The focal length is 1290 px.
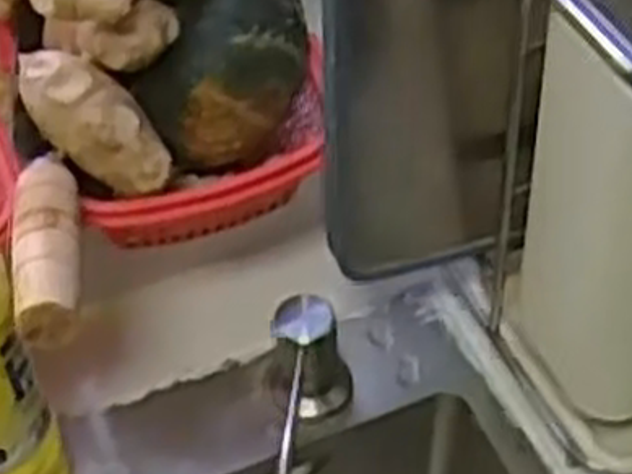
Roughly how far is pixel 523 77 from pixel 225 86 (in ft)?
0.468

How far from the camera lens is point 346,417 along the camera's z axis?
0.667 metres

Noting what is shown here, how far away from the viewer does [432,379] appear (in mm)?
664

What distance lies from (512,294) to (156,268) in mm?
197

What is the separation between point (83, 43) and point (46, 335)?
16.2cm

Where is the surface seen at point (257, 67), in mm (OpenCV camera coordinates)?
(-27, -79, 601)

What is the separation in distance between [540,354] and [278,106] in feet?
0.574

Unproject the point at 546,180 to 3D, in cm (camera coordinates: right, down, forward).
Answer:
(10.1, -2.4, 57.0)

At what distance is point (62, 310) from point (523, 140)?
211 mm

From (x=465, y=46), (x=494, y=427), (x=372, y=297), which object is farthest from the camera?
(x=372, y=297)

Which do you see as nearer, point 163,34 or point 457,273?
point 163,34

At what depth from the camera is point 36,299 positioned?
1.651 feet

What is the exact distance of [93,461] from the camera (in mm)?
798

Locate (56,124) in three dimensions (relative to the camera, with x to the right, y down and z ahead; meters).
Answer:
(-0.120, -0.052, 0.596)

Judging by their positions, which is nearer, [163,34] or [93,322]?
[163,34]

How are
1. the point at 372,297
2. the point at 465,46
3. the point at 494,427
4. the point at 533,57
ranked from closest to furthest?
the point at 533,57, the point at 465,46, the point at 494,427, the point at 372,297

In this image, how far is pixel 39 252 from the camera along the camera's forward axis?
0.528m

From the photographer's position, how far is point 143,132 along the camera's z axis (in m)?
0.596

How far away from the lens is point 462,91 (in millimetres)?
611

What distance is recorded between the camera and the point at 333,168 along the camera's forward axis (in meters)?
0.597

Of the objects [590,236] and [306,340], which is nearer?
[590,236]

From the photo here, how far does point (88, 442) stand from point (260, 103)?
0.295 meters

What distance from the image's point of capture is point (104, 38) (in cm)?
59.9
